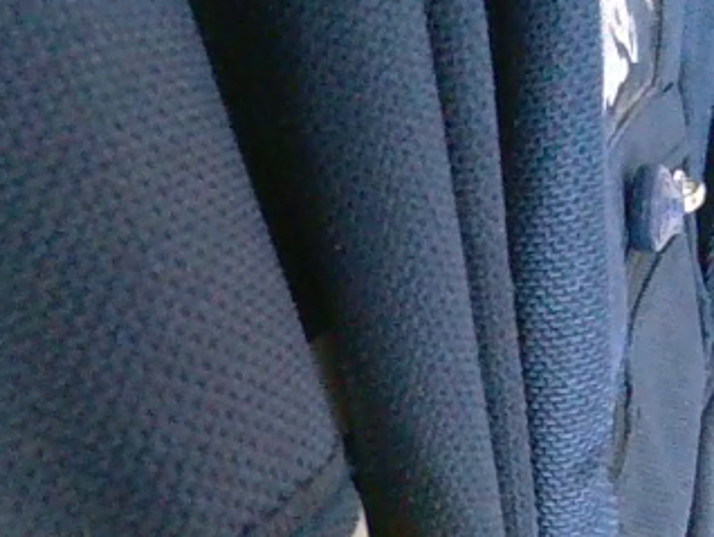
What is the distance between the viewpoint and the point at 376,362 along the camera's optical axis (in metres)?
0.07

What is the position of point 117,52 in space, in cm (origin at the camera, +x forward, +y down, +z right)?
(4.6, -1.1, -1.3)

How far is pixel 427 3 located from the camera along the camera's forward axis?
3.06 inches

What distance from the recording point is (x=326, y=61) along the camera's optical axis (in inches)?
2.65

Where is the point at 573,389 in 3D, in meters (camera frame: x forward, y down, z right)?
(0.107, 0.015, 0.025)

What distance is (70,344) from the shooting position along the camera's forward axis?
44 mm

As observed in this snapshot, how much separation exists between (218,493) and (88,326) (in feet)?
0.04

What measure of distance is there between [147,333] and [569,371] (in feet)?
0.23

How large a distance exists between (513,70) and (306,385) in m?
0.06

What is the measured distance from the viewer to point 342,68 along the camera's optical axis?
68 millimetres

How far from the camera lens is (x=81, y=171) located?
4.4 cm

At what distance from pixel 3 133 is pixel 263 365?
19mm

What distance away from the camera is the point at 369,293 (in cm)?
7.3

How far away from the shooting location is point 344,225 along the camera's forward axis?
0.234ft

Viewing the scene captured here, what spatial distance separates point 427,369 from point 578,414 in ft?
0.12

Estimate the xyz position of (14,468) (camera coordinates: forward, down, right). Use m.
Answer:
(0.044, 0.010, -0.018)

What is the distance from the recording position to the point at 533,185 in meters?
0.10
